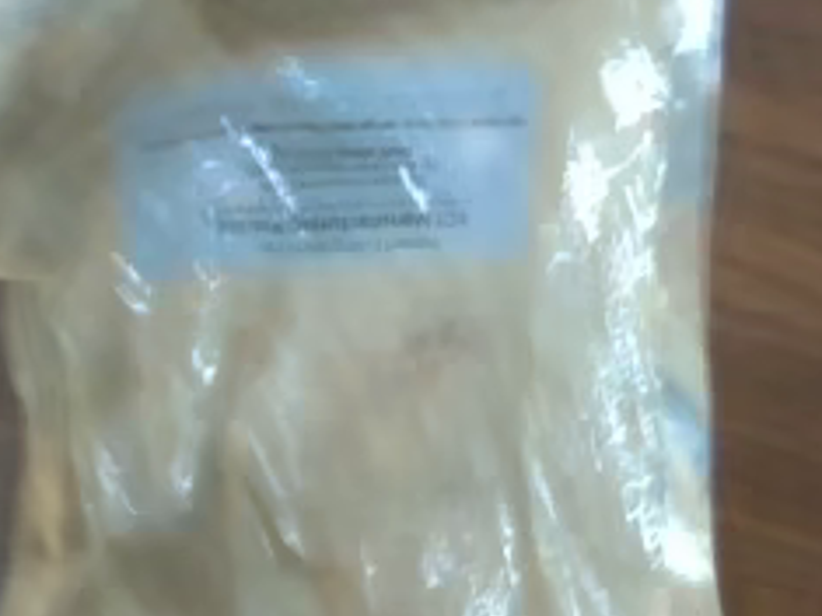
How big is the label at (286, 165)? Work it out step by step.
True size ≈ 7.8 cm
Edges: (120, 176), (528, 151)
Size in pixels = √((528 - 120)² + (176 - 151)²) = 409 px
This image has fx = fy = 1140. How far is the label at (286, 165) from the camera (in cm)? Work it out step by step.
Distance from the camera = focal length · true size / size in pixels = 1140 · 7.8 / 409 = 21.7 cm
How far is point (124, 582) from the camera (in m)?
0.22
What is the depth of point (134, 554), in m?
0.22
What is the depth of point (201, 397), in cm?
21.7
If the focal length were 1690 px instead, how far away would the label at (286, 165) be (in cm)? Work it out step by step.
Distance from the camera = focal length · true size / size in pixels = 1690 · 7.8 / 409 = 32.2 cm
